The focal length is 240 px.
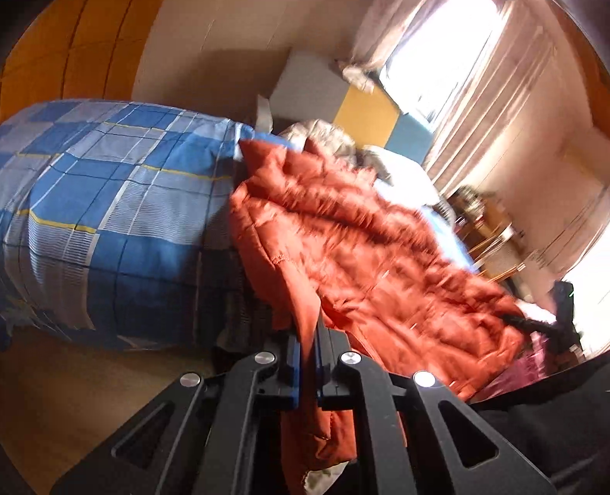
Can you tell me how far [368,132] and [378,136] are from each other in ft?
0.250

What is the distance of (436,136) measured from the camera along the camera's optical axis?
141.2cm

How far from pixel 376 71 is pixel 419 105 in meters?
0.566

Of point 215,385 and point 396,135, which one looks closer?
point 215,385

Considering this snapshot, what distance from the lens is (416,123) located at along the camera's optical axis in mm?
1304

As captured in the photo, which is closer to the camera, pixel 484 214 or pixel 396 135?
pixel 396 135

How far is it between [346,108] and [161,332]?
1336mm

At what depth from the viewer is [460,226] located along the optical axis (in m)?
1.850

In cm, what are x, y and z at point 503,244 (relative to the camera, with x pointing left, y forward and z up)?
(-158.1, 142.0, 3.0)

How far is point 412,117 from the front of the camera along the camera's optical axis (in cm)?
127.0

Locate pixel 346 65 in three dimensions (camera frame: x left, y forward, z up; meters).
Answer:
(-0.229, 1.013, 0.994)

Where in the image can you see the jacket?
(365, 243)

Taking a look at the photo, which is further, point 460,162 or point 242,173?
point 460,162

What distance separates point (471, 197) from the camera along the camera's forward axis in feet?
6.252

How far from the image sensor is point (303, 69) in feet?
3.207

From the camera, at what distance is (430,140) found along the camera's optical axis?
1.404 metres

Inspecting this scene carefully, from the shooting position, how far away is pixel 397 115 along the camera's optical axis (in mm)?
1243

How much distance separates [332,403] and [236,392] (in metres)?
0.030
